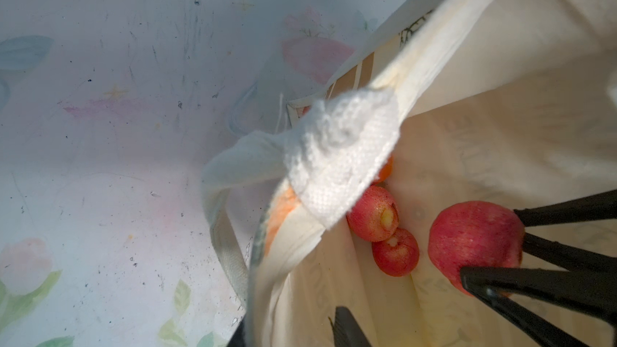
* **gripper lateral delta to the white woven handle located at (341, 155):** 0.4in right
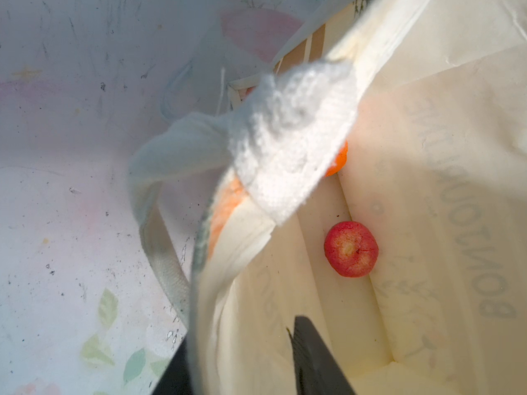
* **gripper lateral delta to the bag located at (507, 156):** 7.1in right
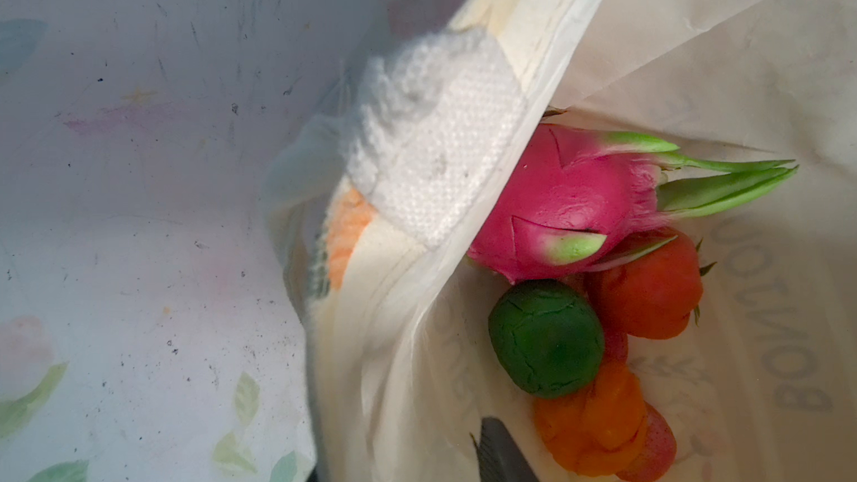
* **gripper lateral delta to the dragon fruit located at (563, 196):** 2.8in right
